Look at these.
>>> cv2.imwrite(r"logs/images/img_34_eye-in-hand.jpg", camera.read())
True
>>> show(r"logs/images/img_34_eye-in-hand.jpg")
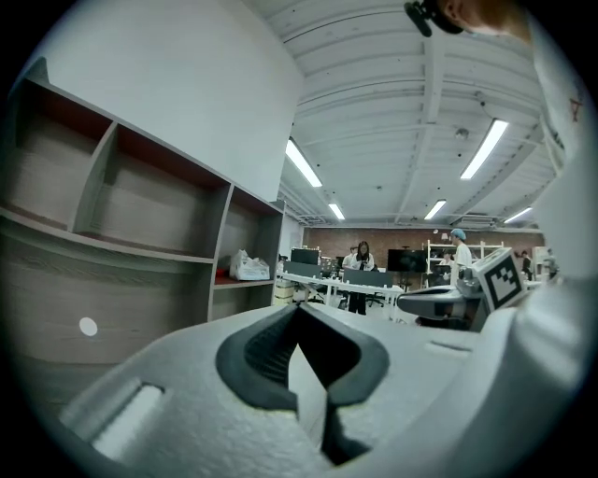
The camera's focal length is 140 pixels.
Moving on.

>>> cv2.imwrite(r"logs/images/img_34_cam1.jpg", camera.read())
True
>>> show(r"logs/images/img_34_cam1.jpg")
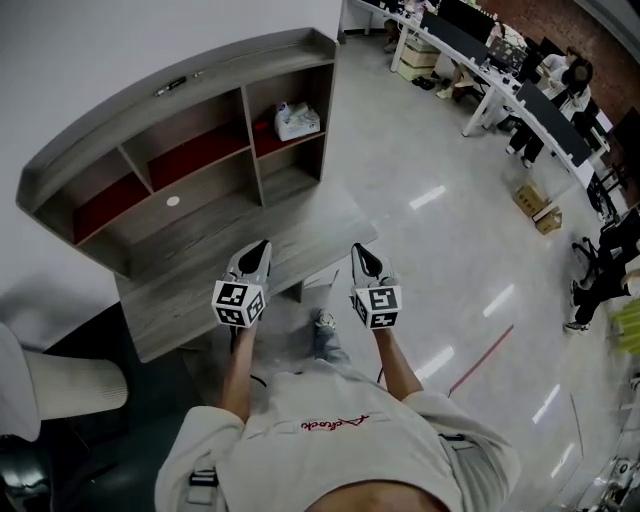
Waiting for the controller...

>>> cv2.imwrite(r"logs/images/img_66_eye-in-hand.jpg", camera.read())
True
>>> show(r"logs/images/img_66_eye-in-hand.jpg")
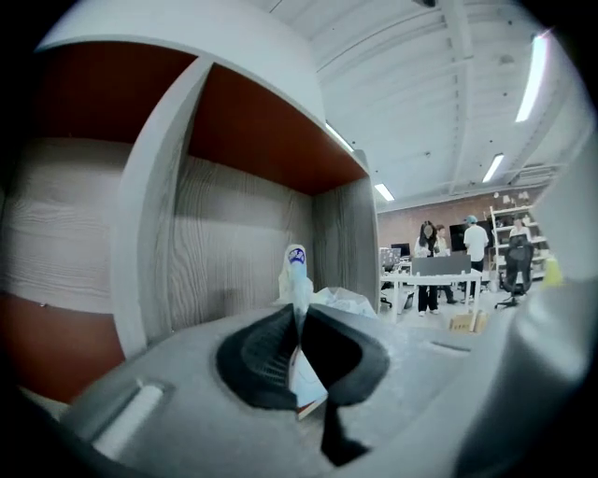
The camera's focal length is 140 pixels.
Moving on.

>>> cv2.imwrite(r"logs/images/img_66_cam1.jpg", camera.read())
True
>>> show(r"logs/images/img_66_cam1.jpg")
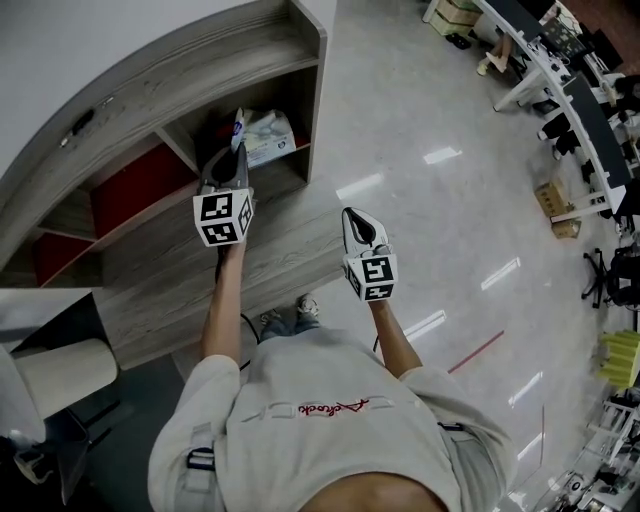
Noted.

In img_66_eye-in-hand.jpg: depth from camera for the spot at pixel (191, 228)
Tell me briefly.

Roughly 143 mm from the viewpoint.

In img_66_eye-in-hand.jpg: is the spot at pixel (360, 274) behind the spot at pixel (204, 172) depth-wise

Yes

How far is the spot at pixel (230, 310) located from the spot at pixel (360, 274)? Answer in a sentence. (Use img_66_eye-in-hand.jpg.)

I'd say 200 mm.

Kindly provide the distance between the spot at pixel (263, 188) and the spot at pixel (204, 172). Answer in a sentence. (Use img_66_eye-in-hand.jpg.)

The distance is about 94 mm.

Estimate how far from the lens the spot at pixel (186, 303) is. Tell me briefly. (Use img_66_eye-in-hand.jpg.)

Close to 130 mm.

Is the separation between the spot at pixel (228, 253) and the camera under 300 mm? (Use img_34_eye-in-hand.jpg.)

No

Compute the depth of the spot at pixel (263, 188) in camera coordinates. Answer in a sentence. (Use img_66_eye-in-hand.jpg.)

I'd estimate 221 mm.

